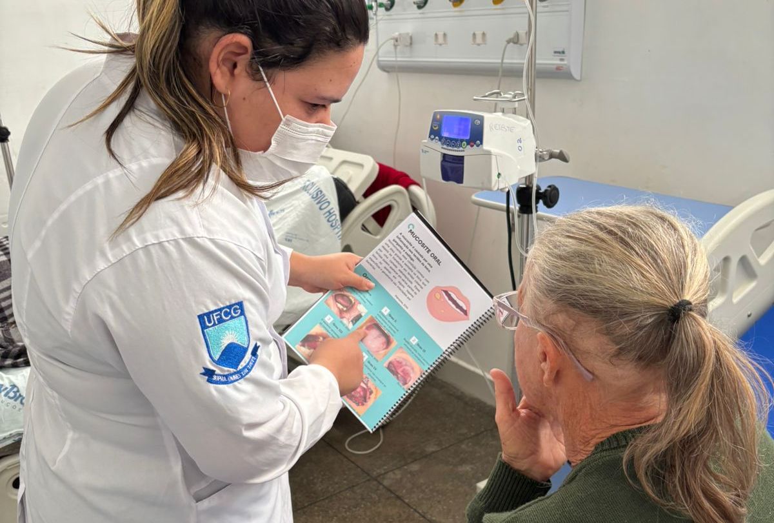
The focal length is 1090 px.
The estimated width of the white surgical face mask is 0.15m.
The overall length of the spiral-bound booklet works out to 0.30m.
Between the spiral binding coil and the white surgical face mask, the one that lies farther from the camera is the spiral binding coil.
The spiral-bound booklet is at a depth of 1.80m.
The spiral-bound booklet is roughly 0.21m across.
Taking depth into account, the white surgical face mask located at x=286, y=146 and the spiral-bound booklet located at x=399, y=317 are 0.51m apart.
